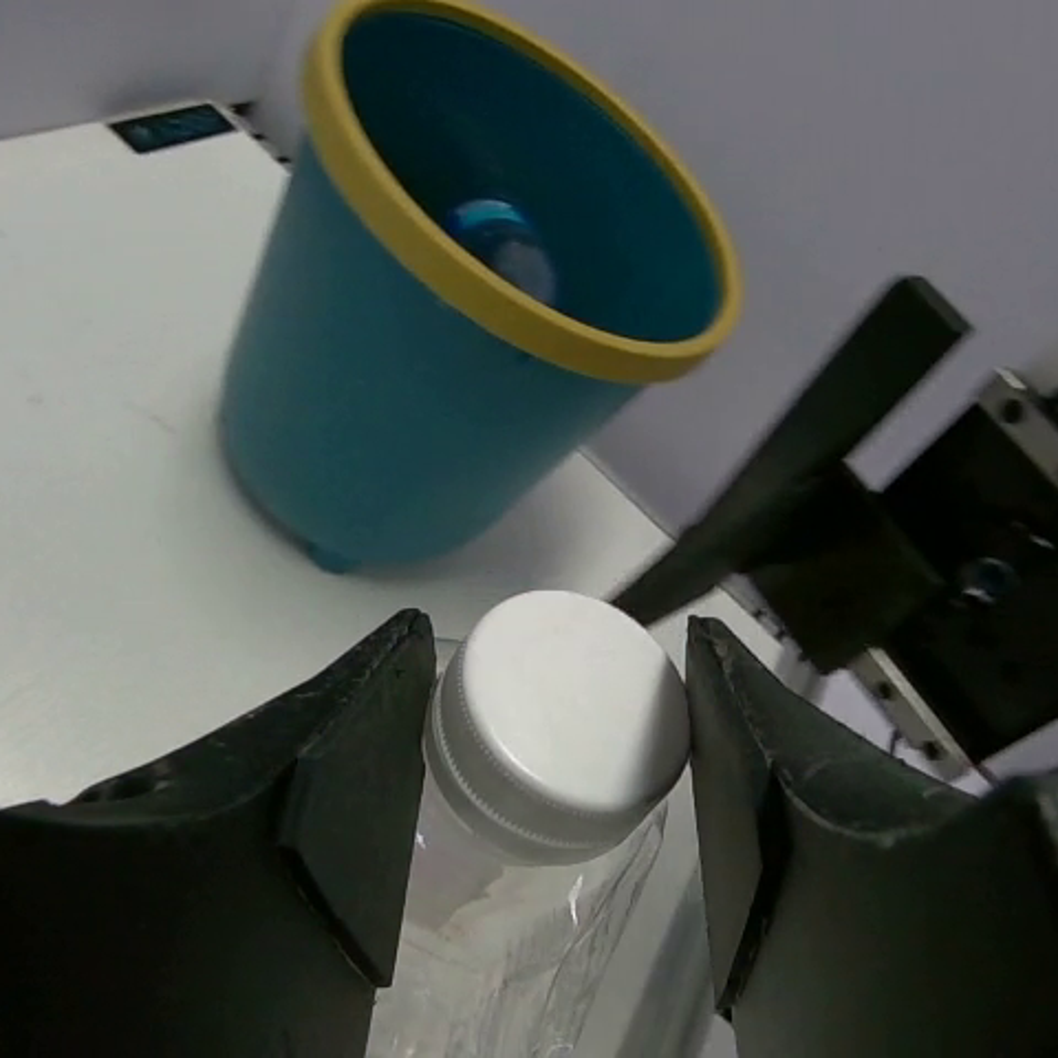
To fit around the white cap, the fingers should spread 40 mm.
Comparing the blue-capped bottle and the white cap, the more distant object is the blue-capped bottle.
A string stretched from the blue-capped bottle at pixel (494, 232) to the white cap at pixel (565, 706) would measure 413 mm.
